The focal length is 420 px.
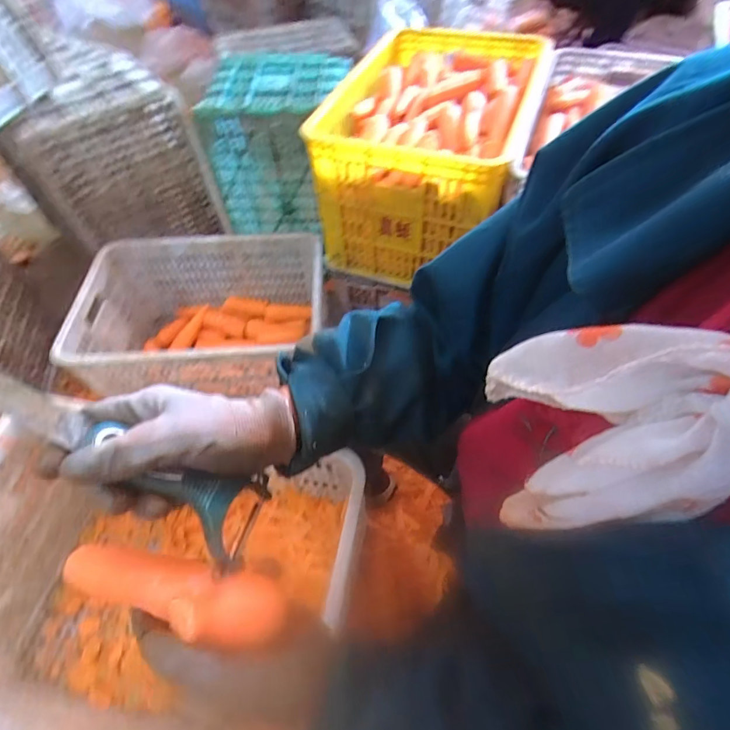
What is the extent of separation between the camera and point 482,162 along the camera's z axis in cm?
65.8

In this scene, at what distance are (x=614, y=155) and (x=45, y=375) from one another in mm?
1307

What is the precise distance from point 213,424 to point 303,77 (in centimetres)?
100.2

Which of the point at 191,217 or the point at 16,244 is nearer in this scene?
the point at 191,217

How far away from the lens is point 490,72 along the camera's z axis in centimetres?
86.3

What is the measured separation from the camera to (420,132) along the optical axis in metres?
0.774

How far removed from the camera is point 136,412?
0.864 feet

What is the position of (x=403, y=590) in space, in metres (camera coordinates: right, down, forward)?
(0.071, 0.413, 0.762)

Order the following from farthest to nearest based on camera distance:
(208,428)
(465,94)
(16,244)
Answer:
(16,244) → (465,94) → (208,428)

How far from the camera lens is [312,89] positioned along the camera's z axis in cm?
95.1

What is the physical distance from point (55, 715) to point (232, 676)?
2.002 feet

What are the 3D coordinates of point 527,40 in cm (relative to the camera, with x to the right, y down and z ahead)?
(35.4, -70.6, 90.7)

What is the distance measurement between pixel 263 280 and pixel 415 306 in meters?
0.864

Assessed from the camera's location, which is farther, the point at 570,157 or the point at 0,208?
the point at 0,208

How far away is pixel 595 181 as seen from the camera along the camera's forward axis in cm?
21.4

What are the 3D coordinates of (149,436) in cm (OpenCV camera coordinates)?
(-12.4, 4.1, 24.1)

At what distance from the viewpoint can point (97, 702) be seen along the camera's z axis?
67.7 cm

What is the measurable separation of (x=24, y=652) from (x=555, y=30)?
2.624 m

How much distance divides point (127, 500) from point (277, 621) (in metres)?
0.125

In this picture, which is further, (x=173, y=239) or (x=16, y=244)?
(x=16, y=244)

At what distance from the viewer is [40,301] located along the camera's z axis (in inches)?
45.33

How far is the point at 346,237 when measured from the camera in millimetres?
875

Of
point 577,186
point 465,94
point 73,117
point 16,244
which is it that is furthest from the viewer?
point 16,244
